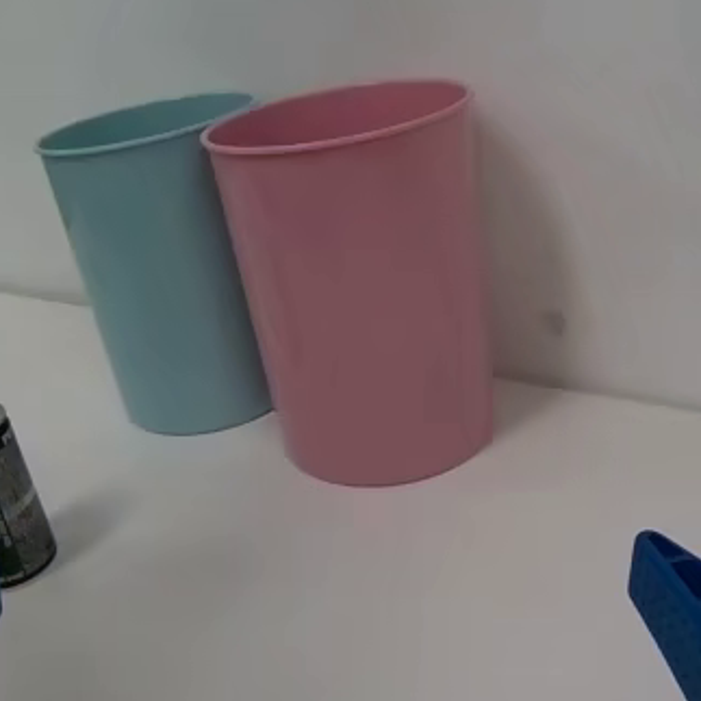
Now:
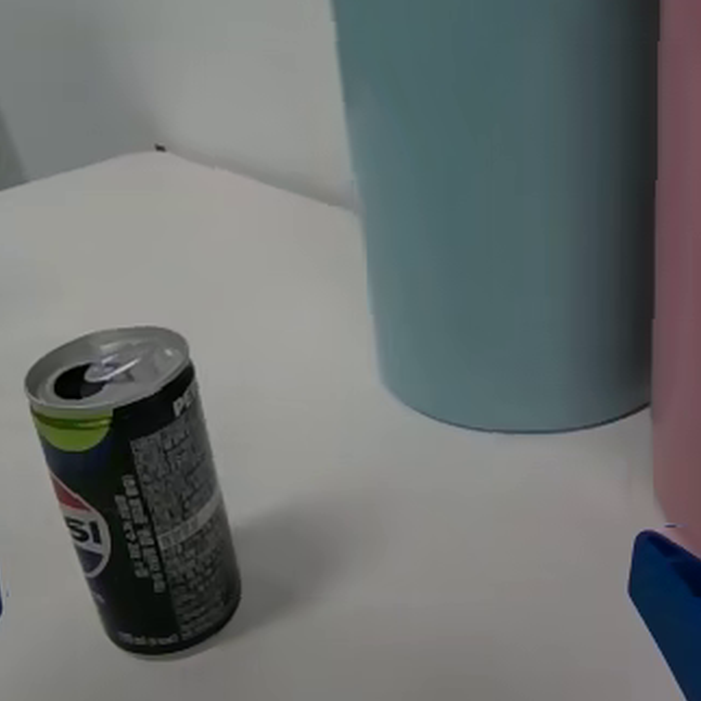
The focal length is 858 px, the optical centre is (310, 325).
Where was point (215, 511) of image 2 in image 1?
[33, 496]
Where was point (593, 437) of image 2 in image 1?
[254, 424]
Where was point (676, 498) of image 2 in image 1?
[288, 443]
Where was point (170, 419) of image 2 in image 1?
[1, 446]
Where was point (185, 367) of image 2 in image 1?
[4, 419]
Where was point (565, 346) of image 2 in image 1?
[225, 374]
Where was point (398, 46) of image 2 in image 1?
[96, 222]
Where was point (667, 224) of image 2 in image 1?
[247, 302]
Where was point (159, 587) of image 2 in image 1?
[8, 543]
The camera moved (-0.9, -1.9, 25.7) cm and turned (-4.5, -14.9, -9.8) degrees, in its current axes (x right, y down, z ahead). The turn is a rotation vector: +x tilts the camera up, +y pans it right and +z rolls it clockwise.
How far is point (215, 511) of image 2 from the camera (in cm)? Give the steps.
Match in image 1: (33, 496)
Lens distortion: small
Corrected for the turn = (33, 496) rotated by (4.5, 14.9, 9.8) degrees = (248, 392)
Disparity in y = 392 - 511 = -119 px
Pixels from centre = 392 - 325 = 67 px
Depth = (focal length × move down - pixels from centre × move ahead) / disparity = (858 × (-1.9) - 67 × 25.7) / (-119) = (-1630.2 - 1721.9) / (-119) = -3352.1 / (-119) = 28.2 cm
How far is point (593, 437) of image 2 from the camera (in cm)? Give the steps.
Match in image 1: (254, 424)
Lens distortion: small
Corrected for the turn = (254, 424) rotated by (4.5, 14.9, 9.8) degrees = (467, 365)
Disparity in x = 467 - 593 = -126 px
Pixels from centre = 467 - 310 = 157 px
Depth = (focal length × move right - pixels from centre × move ahead) / disparity = (858 × (-0.9) - 157 × 25.7) / (-126) = (-772.2 - 4034.9) / (-126) = -4807.1 / (-126) = 38.2 cm
